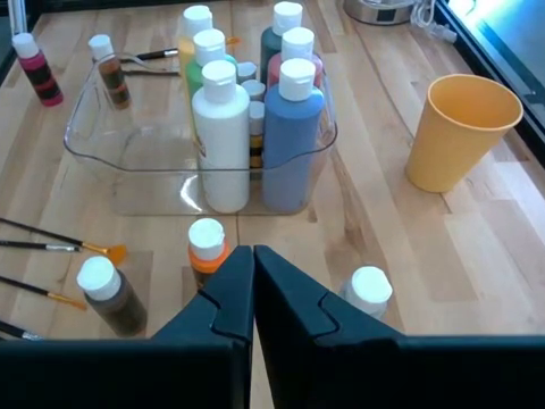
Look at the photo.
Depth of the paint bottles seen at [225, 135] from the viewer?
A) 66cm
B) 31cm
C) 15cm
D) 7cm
B
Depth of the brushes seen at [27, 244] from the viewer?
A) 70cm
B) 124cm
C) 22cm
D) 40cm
D
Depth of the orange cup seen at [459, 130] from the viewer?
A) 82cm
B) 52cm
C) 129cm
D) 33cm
D
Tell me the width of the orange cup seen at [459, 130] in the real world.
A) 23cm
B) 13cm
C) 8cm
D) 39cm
C
